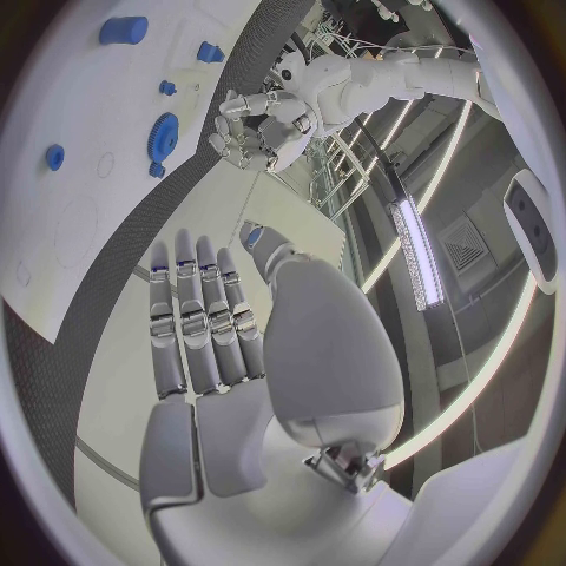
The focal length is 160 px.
From the lens, the point at [164, 138] is about 139 mm away.
